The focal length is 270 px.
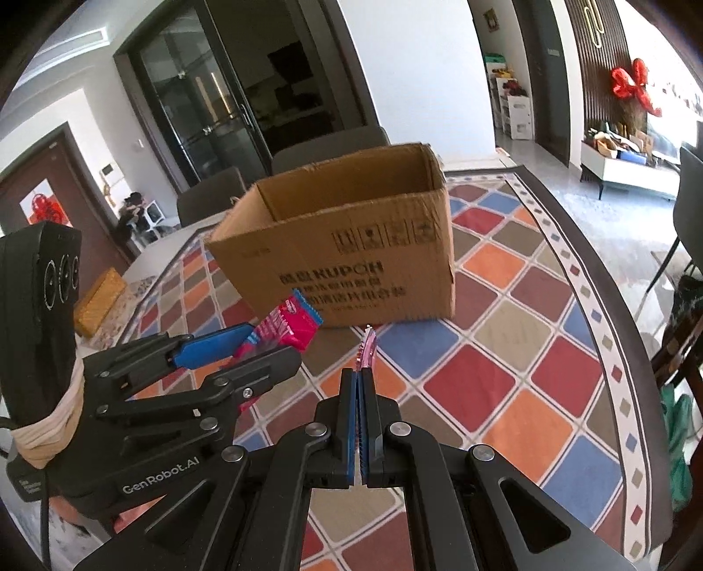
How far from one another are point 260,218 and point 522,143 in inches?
138.88

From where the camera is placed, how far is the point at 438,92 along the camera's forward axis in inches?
39.08

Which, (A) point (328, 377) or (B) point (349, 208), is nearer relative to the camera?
(B) point (349, 208)

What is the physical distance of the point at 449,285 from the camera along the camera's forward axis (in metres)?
0.24

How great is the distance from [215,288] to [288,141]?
3.35m

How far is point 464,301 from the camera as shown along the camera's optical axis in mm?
298

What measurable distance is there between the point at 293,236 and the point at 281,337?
11.1 cm

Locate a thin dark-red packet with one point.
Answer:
(367, 352)

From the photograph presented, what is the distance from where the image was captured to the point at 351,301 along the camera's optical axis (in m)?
0.28

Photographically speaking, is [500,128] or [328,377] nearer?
[328,377]

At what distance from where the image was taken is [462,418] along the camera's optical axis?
0.695 feet

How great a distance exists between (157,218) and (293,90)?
2365mm

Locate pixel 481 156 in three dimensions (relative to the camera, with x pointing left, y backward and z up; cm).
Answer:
(-32.9, -58.0, 38.3)

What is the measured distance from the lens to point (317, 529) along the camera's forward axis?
0.17 metres

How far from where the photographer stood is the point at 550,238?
12.61 inches

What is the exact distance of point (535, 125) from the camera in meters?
2.24

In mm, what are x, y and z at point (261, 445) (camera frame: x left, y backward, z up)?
(99, -244, -150)

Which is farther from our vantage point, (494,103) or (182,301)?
(494,103)
